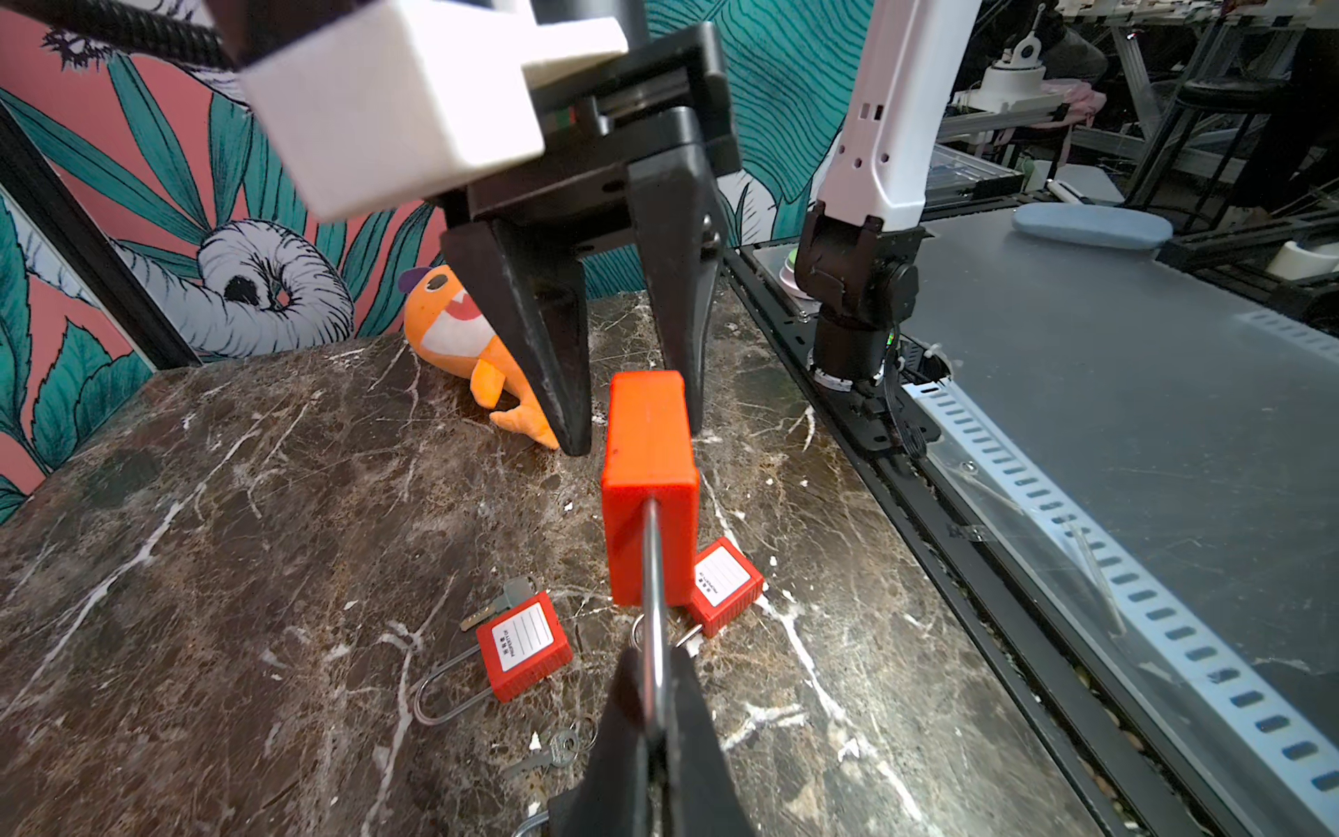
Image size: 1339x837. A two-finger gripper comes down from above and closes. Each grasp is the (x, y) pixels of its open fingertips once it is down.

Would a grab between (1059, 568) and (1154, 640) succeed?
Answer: No

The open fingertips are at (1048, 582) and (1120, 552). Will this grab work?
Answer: Yes

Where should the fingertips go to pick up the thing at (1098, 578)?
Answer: [[1066, 575], [1117, 582]]

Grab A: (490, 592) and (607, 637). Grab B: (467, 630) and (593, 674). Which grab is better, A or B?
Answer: B

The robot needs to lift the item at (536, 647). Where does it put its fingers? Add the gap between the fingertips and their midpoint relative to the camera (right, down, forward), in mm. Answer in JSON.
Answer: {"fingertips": [[472, 683], [577, 618]], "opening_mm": 67, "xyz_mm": [-78, 139, 285]}

